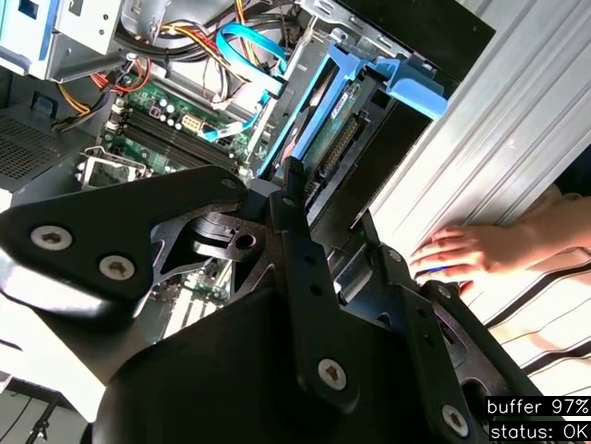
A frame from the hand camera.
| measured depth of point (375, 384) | 7.5 cm |
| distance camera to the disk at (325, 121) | 15.9 cm |
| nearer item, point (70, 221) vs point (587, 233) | point (70, 221) |
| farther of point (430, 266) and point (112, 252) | point (430, 266) |
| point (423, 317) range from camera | 9.4 cm |
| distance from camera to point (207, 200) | 9.9 cm |
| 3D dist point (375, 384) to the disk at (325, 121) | 11.4 cm |
